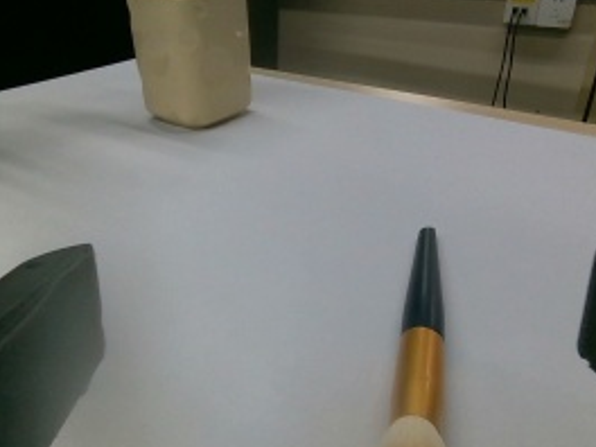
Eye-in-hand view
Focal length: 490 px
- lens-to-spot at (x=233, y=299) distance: 23 centimetres.
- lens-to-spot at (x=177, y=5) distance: 37 centimetres.
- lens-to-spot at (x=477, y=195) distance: 31 centimetres.
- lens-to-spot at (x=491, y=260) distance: 25 centimetres.
